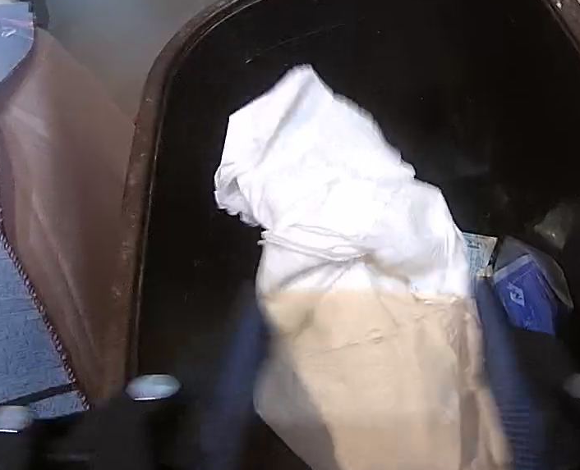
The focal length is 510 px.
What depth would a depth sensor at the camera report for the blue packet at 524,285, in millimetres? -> 254
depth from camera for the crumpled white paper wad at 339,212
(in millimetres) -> 119
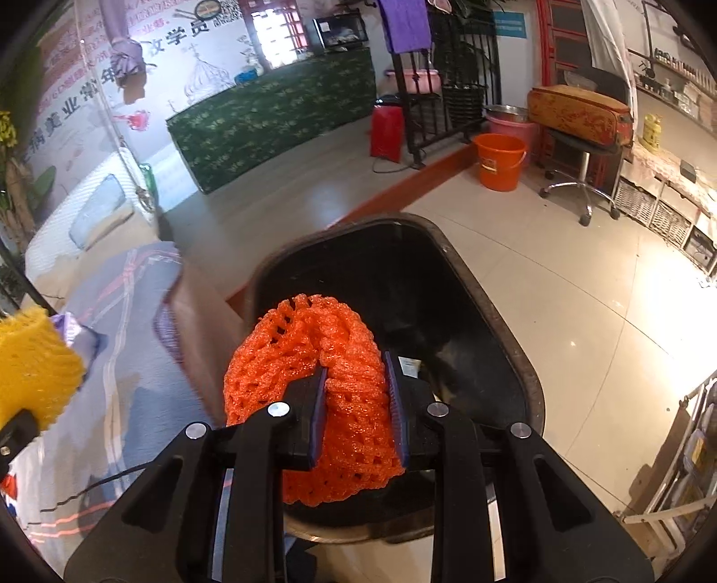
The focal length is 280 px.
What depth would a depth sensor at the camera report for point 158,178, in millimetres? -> 1770
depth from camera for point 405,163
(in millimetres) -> 1355
